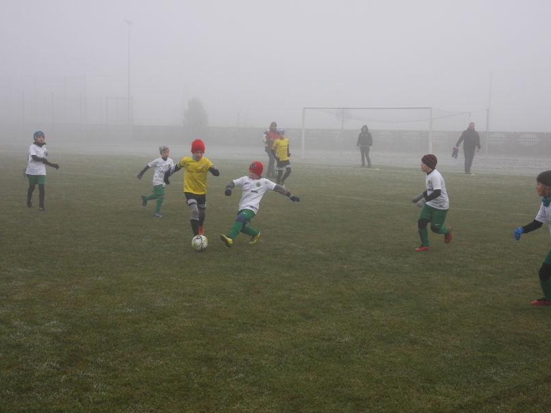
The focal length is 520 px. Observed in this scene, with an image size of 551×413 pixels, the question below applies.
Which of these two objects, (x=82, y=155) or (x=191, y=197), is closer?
(x=191, y=197)

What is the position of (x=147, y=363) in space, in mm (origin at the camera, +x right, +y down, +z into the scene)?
(-1041, 1283, 4260)

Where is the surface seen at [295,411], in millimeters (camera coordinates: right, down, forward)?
(141, 1427, 3629)

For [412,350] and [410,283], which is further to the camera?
[410,283]

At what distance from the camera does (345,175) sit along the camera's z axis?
71.4ft

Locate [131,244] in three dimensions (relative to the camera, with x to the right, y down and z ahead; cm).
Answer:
(-242, 63, 875)

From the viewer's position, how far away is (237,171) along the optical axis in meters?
23.0

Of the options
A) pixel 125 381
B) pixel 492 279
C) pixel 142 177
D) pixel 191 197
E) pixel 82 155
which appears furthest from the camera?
pixel 82 155

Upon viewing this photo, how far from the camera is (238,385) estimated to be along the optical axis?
396cm

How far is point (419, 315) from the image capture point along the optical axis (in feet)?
18.2

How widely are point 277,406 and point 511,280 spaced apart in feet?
15.1

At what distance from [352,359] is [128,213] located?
8538 mm

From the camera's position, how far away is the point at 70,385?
3893 mm

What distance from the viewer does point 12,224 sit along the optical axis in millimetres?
10134

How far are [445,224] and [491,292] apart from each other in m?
4.80

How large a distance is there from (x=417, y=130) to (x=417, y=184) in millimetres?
19504

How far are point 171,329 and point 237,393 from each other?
54.9 inches

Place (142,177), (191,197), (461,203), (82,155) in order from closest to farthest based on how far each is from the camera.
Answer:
(191,197)
(461,203)
(142,177)
(82,155)

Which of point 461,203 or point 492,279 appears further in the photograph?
point 461,203

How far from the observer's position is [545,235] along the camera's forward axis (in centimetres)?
991

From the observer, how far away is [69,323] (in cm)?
512

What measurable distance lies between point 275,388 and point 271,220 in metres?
7.44

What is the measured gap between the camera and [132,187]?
16525 millimetres
